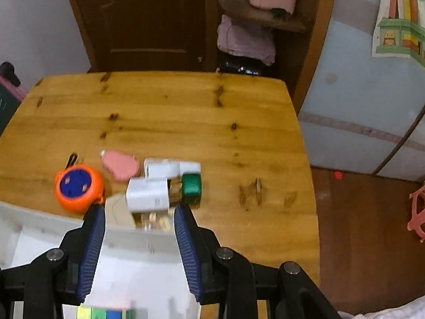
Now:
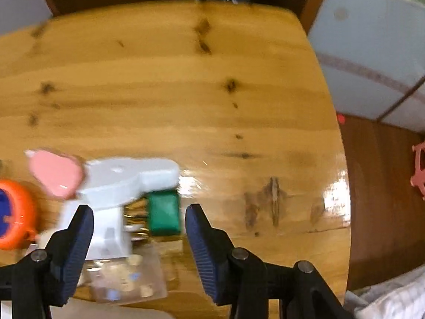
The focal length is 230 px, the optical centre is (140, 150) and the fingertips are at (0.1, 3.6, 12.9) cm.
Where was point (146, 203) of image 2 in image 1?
[180, 181]
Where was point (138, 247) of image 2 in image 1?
[174, 206]
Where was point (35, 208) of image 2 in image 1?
[103, 185]
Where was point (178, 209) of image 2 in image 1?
[200, 186]
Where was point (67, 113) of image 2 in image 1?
[129, 133]
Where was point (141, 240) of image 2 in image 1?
[175, 202]
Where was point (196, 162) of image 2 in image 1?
[210, 167]
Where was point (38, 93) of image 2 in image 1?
[107, 119]
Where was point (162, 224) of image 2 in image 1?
[190, 190]
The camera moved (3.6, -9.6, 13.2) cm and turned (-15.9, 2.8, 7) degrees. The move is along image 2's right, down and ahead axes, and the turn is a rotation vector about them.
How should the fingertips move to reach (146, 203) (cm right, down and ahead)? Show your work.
Same point in image 1: (180, 181)
Lens distortion: small
Corrected for the turn = (180, 181) rotated by (15.9, -2.8, -7) degrees = (168, 112)
Disparity in y = 112 - 203 = -91 px
Pixels from centre = 112 - 150 = -38 px
Depth = (focal length × move down - pixels from centre × move ahead) / disparity = (230 × (-9.6) - (-38) × 13.2) / (-91) = (-2208 - (-501.6)) / (-91) = -1706.4 / (-91) = 18.8 cm
Right of the camera = (x - centre x) × depth / focal length = (146 - 140) × 18.8 / 230 = 0.5 cm
Down from the camera = (y - centre y) × depth / focal length = (203 - 150) × 18.8 / 230 = 4.3 cm
From the fingertips = (right, down, depth) - fingertips = (0.5, 4.3, 18.8) - (0.1, 3.6, 12.9) = (0.4, 0.7, 5.9) cm
Between the fingers? no
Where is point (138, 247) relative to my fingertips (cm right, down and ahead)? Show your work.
Same point in image 1: (174, 206)
Lens distortion: small
Corrected for the turn = (174, 206) rotated by (15.9, -2.8, -7) degrees = (164, 137)
Disparity in y = 137 - 247 = -110 px
Pixels from centre = 137 - 150 = -13 px
Depth = (focal length × move down - pixels from centre × move ahead) / disparity = (230 × (-9.6) - (-13) × 13.2) / (-110) = (-2208 - (-171.6)) / (-110) = -2036.4 / (-110) = 18.5 cm
Right of the camera ≈ -0.2 cm
Down from the camera ≈ 8.3 cm
From the fingertips = (right, down, depth) - fingertips = (-0.2, 8.3, 18.5) - (0.1, 3.6, 12.9) = (-0.3, 4.7, 5.6) cm
Between the fingers? no
